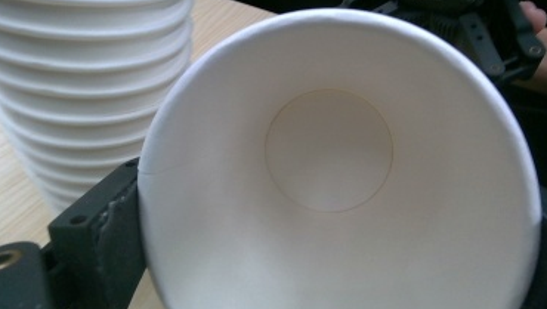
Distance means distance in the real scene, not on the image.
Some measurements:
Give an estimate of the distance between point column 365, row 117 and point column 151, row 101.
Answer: distance from point column 365, row 117 to point column 151, row 101 is roughly 90 mm
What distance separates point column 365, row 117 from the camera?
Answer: Point column 365, row 117 lies at roughly 114 mm from the camera.
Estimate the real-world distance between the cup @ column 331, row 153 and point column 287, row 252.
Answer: The actual distance between the cup @ column 331, row 153 and point column 287, row 252 is close to 41 mm.
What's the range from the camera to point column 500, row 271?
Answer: The camera sees point column 500, row 271 at a depth of 71 mm.
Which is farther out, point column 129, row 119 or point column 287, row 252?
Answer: Of point column 129, row 119 and point column 287, row 252, the one with the larger depth is point column 129, row 119.
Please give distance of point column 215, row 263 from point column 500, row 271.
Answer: A string stretched from point column 215, row 263 to point column 500, row 271 would measure 70 mm.
